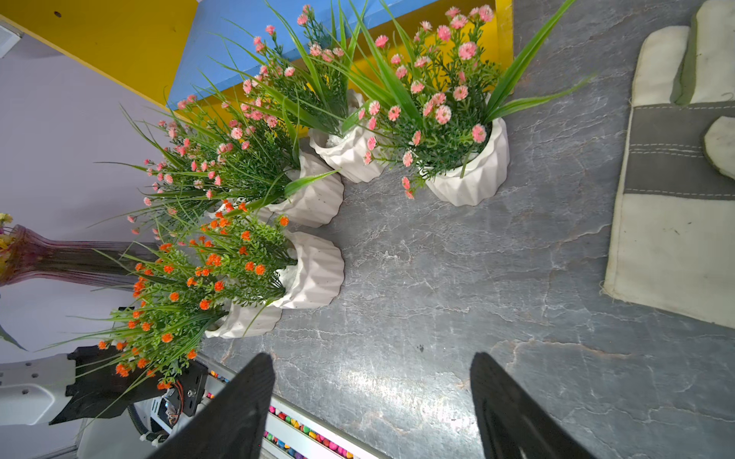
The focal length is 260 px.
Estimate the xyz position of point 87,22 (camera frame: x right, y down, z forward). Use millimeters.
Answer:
(-369, -244, 335)

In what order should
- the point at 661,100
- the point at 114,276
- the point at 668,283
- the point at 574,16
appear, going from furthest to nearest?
1. the point at 114,276
2. the point at 574,16
3. the point at 661,100
4. the point at 668,283

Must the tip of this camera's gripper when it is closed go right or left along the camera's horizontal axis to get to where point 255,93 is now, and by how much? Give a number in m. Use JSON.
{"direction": "left", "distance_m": 0.100}

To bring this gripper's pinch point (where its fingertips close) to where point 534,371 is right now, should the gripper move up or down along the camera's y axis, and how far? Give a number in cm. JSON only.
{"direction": "down", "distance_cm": 7.4}

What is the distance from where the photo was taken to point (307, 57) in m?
0.23

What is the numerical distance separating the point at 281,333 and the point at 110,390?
9.95 inches

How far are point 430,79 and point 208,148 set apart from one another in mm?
237

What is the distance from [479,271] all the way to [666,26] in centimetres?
27.6

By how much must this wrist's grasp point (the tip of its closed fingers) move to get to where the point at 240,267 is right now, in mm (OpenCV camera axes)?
(-122, -11, 146)

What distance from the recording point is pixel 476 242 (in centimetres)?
27.8

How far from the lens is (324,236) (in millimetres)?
380

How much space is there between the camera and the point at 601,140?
0.804 ft

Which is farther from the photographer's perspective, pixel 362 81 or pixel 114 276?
pixel 114 276

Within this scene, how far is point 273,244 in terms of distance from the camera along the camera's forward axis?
0.26 meters

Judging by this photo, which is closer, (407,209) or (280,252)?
(280,252)

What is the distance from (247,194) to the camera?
0.29m

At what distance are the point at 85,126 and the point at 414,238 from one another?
2.526ft

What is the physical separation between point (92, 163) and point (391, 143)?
75.6cm

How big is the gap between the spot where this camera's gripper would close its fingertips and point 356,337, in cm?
23.8

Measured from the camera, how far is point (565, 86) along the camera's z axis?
27.1 cm

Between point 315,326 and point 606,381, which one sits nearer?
point 606,381

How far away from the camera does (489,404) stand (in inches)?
3.20

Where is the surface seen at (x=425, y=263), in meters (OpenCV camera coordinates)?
(0.065, 0.044, 0.298)

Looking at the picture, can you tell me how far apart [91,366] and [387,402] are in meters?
0.42

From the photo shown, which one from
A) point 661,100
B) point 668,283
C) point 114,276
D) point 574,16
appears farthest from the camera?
point 114,276

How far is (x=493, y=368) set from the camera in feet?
0.27

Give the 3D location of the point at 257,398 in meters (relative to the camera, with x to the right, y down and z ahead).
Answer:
(-0.037, 0.054, 0.084)
